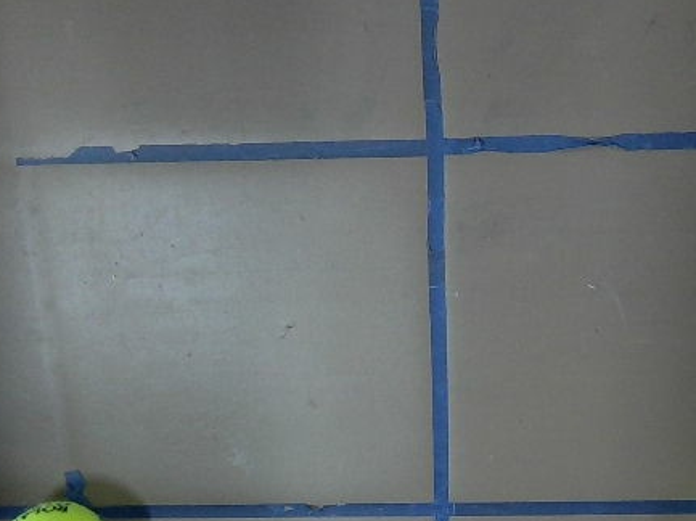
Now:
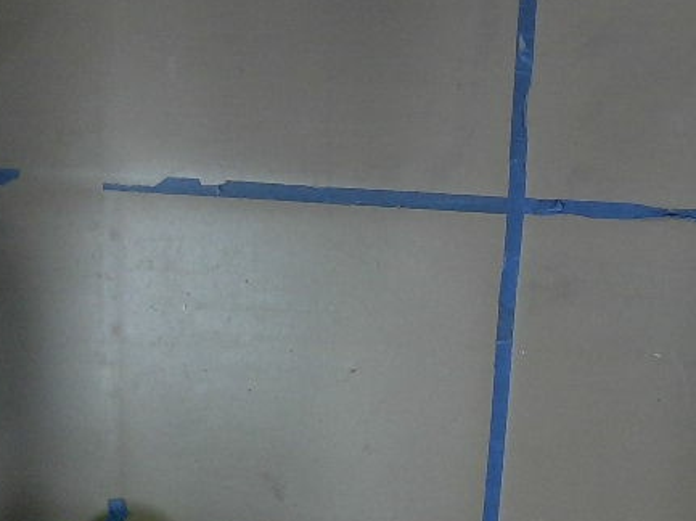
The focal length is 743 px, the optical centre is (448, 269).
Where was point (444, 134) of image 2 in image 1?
[355, 79]
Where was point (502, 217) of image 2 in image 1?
[422, 160]
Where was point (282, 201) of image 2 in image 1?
[198, 162]
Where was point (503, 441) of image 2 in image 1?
[447, 384]
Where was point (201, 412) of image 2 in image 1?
[144, 380]
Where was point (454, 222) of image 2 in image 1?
[374, 169]
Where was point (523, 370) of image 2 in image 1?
[459, 312]
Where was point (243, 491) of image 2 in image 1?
[195, 453]
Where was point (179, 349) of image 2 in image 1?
[114, 320]
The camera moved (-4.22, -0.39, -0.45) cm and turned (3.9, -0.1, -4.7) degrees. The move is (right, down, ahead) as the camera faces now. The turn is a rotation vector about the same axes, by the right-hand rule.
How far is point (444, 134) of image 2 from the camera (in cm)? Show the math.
In image 1: (355, 79)
Lens distortion: small
With the camera's turn undone = (355, 79) rotated by (-3.9, 0.1, 4.7) degrees = (371, 125)
Parallax in x = 371 - 444 = -73 px
Pixels from centre = 371 - 448 = -77 px
Depth = (focal length · move right - pixels from centre · move ahead) / parallax = (743 · (-4.22) - (-77) · (-0.45)) / (-73) = (-3135.46 - 34.65) / (-73) = -3170.11 / (-73) = 43.4 cm
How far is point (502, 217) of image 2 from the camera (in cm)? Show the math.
In image 1: (422, 160)
Lens distortion: small
With the camera's turn undone = (422, 160) rotated by (-3.9, 0.1, 4.7) degrees = (430, 209)
Parallax in x = 430 - 502 = -72 px
Pixels from centre = 430 - 448 = -18 px
Depth = (focal length · move right - pixels from centre · move ahead) / parallax = (743 · (-4.22) - (-18) · (-0.45)) / (-72) = (-3135.46 - 8.1) / (-72) = -3143.56 / (-72) = 43.7 cm
